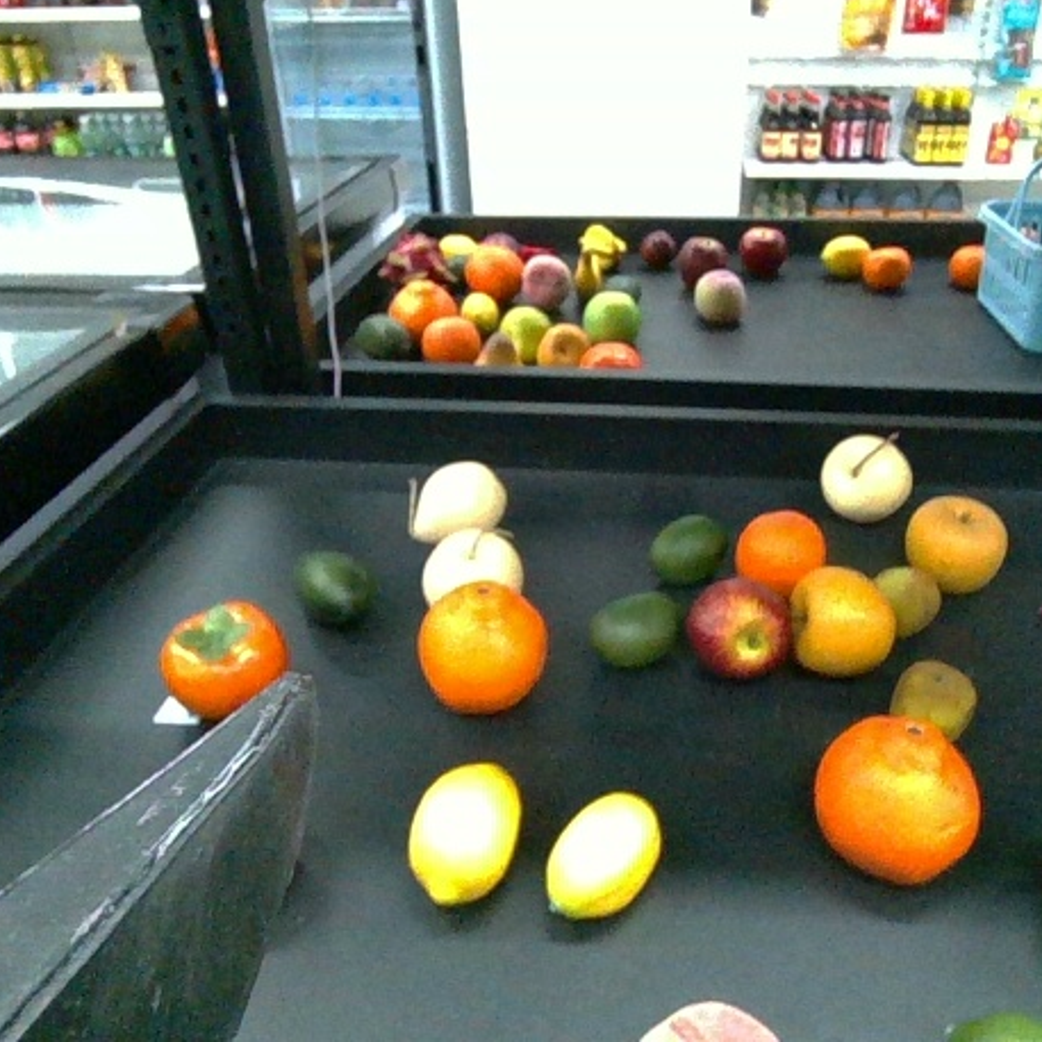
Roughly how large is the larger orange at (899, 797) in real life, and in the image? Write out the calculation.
True size ≈ 9.6 cm
Endpoints: (841, 856), (952, 745)
Size in pixels = √((952 − 841)² + (856 − 745)²) = 157 px
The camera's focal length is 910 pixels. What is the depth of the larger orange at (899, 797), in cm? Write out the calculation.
Distance from the camera = focal length × true size / size in pixels = 910 × 9.6 / 157 = 55.6 cm
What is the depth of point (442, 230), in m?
1.671
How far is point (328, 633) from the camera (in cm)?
77.9
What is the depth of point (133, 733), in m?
0.677
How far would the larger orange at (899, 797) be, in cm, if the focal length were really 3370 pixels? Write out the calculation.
Distance from the camera = focal length × true size / size in pixels = 3370 × 9.6 / 157 = 206.1 cm
